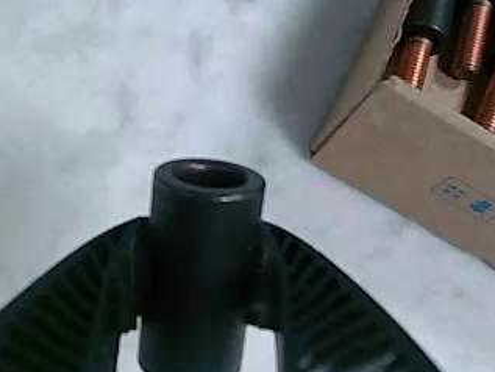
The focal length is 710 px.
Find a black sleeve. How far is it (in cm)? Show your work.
Location: (195, 316)
Endpoints: (136, 275), (278, 275)
Size in the image = 278 - 136 = 142 px
True size: about 2.5 cm
Depth = focal length * true size / size in the image = 710 * 2.5 / 142 = 12.5 cm
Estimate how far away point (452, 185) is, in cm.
19.2
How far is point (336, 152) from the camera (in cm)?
21.3
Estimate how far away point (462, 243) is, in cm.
21.4
